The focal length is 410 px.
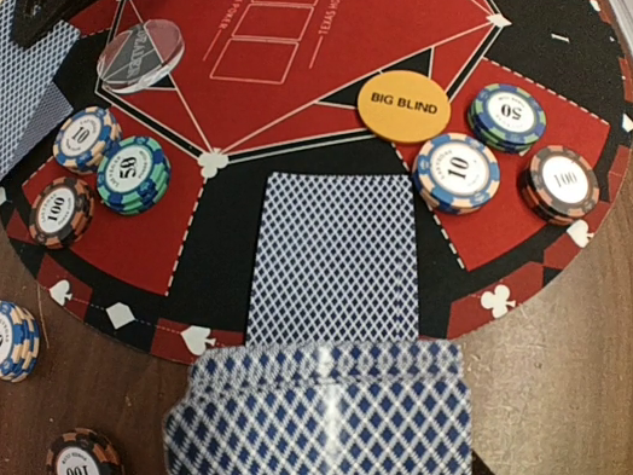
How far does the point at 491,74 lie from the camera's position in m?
0.210

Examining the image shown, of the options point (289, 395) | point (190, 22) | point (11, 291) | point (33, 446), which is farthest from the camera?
point (190, 22)

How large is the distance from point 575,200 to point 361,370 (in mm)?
159

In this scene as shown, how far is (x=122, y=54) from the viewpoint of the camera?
0.231 m

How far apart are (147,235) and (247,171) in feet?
0.192

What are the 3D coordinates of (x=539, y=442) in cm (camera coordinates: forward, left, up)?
(14.1, -9.5, -8.8)

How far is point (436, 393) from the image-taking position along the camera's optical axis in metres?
0.066

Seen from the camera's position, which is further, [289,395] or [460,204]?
[460,204]

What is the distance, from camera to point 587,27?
8.84 inches

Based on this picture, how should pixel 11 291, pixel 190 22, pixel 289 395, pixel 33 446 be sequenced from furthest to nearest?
pixel 190 22 → pixel 11 291 → pixel 33 446 → pixel 289 395

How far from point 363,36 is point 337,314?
166 mm

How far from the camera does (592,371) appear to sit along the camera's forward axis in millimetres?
149

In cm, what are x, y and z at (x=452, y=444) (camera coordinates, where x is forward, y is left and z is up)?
(6.4, -2.4, -3.7)

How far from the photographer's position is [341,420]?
60 millimetres

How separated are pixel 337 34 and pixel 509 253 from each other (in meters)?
0.162

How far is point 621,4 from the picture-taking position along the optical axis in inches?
9.44

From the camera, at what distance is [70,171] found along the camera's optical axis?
198 mm

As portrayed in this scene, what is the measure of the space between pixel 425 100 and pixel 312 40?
0.081 m

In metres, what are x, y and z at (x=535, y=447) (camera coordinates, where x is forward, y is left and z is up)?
(0.141, -0.094, -0.090)

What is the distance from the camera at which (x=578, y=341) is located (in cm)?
15.5

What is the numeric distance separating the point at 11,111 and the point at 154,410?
0.538 ft

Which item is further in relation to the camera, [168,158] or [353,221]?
[168,158]

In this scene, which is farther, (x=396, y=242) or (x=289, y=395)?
(x=396, y=242)
